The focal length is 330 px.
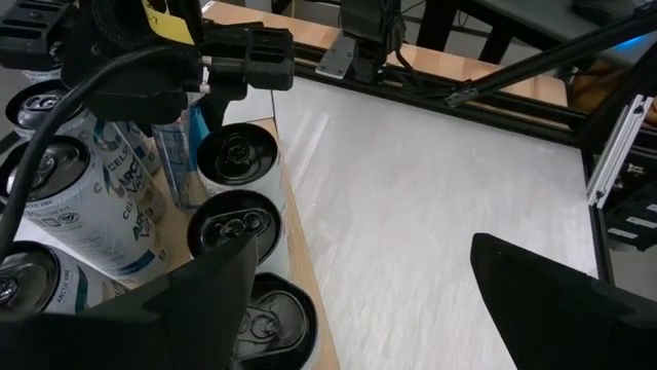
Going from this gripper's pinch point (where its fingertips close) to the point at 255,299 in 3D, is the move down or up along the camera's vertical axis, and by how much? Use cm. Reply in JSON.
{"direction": "down", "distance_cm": 3.8}

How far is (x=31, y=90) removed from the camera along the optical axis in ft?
0.82

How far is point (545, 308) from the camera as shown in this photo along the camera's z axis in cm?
7.3

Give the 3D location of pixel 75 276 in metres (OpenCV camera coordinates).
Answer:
(-0.141, 0.049, 0.181)

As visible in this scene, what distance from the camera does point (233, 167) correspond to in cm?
21.4

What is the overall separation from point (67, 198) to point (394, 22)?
1.430ft

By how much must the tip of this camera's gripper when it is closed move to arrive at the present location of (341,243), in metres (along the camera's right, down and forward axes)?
(0.002, 0.048, 0.298)

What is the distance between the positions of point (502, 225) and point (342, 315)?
0.24m

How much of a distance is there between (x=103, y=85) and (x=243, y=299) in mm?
143

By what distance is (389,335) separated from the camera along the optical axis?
0.35m

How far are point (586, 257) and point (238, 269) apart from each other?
0.48 m

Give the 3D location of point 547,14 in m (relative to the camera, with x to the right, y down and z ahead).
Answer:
(0.407, -0.326, 0.619)

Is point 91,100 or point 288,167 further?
point 288,167

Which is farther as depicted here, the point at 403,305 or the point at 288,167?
the point at 288,167

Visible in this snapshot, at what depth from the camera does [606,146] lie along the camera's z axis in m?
0.46

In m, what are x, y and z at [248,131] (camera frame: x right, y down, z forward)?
(-0.057, -0.039, 0.229)

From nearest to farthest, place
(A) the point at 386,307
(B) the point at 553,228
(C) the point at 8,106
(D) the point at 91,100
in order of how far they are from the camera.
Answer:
(D) the point at 91,100
(C) the point at 8,106
(A) the point at 386,307
(B) the point at 553,228

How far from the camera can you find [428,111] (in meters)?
0.55

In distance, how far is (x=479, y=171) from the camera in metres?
0.48

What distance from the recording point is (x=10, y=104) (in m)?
0.24

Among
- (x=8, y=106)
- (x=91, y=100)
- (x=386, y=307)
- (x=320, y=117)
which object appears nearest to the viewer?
(x=91, y=100)

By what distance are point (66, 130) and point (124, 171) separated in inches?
2.10

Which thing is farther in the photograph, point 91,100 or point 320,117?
point 320,117

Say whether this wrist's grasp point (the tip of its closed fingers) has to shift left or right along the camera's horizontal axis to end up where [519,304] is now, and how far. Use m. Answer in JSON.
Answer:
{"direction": "right", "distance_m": 0.037}

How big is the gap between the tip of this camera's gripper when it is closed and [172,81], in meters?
0.14

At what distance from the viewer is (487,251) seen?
0.10m

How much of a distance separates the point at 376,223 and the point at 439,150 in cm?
16.5
